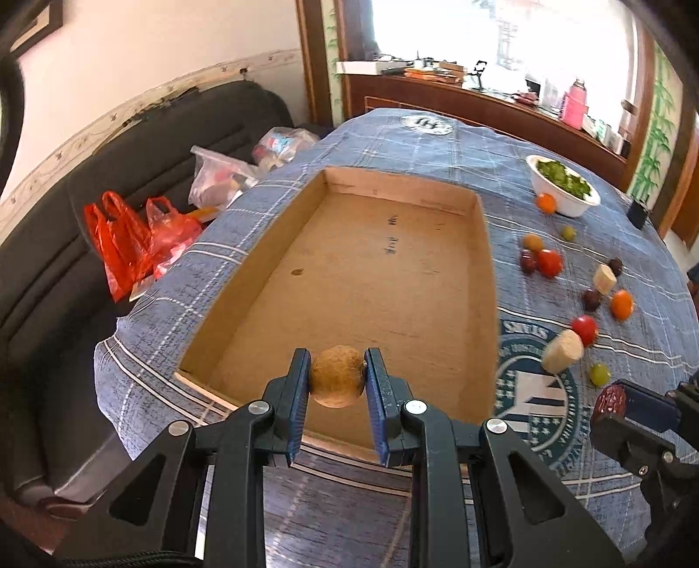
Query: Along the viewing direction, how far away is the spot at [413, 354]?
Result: About 8 in.
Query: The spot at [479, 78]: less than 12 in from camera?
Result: Nope.
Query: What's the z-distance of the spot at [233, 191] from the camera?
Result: About 31 in.
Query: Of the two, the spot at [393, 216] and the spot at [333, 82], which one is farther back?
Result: The spot at [333, 82].
